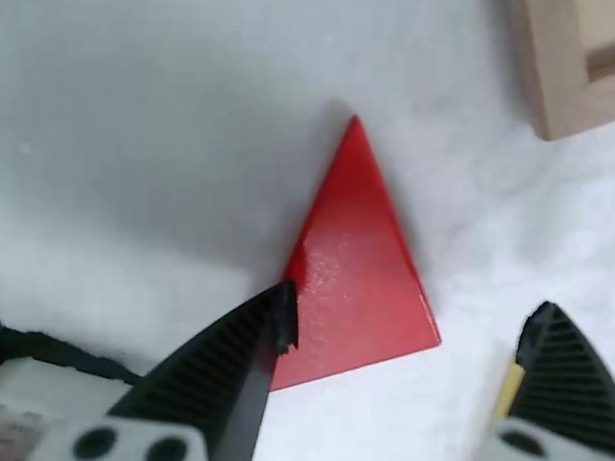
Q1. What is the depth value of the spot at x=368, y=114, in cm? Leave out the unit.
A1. 10.7

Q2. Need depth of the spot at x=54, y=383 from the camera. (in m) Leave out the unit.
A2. 0.140

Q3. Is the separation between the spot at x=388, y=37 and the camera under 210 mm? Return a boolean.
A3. true

